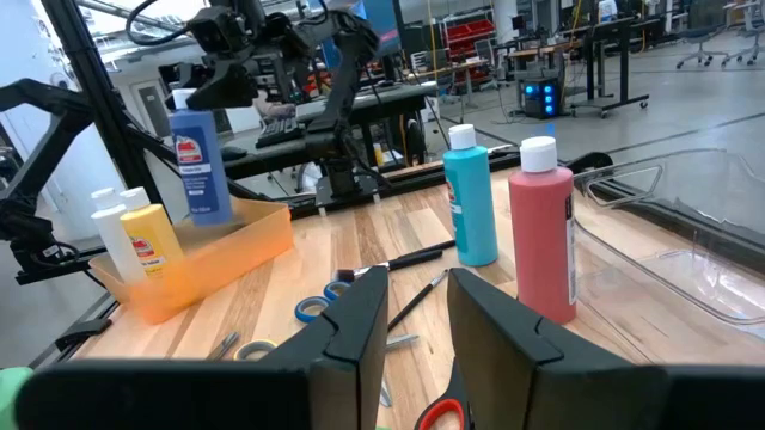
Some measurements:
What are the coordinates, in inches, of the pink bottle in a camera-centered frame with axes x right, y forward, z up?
(4.9, 11.7, 1.1)
